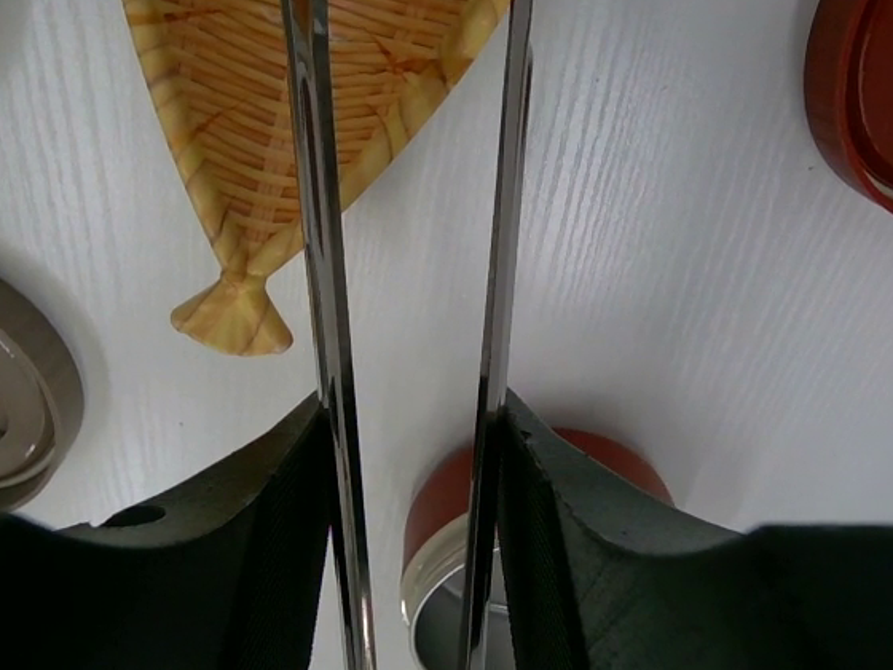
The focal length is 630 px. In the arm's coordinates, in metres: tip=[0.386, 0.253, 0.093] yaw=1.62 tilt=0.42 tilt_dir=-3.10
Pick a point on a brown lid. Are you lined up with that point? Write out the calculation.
Brown lid: pixel (0, 394)
Spot straight below the gripper: (413, 265)
Gap right in the picture: about -0.153 m
Gap up in the picture: about -0.051 m
Picture right, in the arm's axes = (cos(yaw), sin(yaw)) = (cos(1.62), sin(1.62)) = (-0.049, 0.999)
Picture up, in the arm's axes = (-sin(yaw), cos(yaw)) = (-0.999, -0.049)
Move = gap right * picture right + gap up * picture up = -0.153 * (-0.049, 0.999) + (-0.051) * (-0.999, -0.049) = (0.058, -0.150) m
Goal = tip + move = (0.386, 0.253) + (0.058, -0.150) = (0.444, 0.103) m
Length of the move = sqrt(0.058^2 + (-0.150)^2) = 0.161 m
Lined up (within 0.02 m)? 0.161 >= 0.02, so no
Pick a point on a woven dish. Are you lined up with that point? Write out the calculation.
Woven dish: pixel (415, 16)
Spot straight below the gripper: (413, 265)
Gap right in the picture: about 0.001 m
Gap up in the picture: about 0.079 m
Picture right, in the arm's axes = (cos(yaw), sin(yaw)) = (cos(1.62), sin(1.62)) = (-0.049, 0.999)
Picture up, in the arm's axes = (-sin(yaw), cos(yaw)) = (-0.999, -0.049)
Move = gap right * picture right + gap up * picture up = 0.001 * (-0.049, 0.999) + 0.079 * (-0.999, -0.049) = (-0.079, -0.003) m
Goal = tip + move = (0.386, 0.253) + (-0.079, -0.003) = (0.307, 0.250) m
Length of the move = sqrt((-0.079)^2 + (-0.003)^2) = 0.079 m
Lined up (within 0.02 m)? 0.079 >= 0.02, so no
